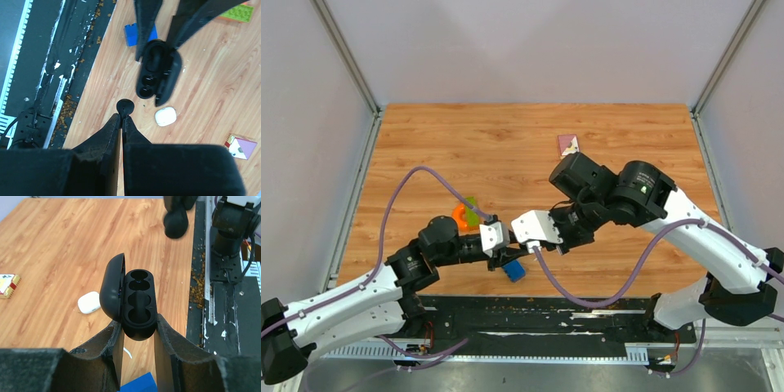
- the black charging case at 139,300 distance from viewpoint (centimetres): 12.1
- the black charging case at 139,300 to the spot at pixel 25,233 straight line (centimetres): 66.0
- the spot at pixel 160,312 distance to camera (centimetres): 38.0
- range to the spot at pixel 55,246 (centimetres): 56.1
- farther from viewpoint the spot at pixel 92,343 vs the spot at pixel 170,319: spot at pixel 170,319
- nearest to cam (the spot at pixel 25,233|the spot at pixel 173,277): spot at pixel 173,277
- estimated depth of the spot at pixel 33,324 (centimetres): 41.4
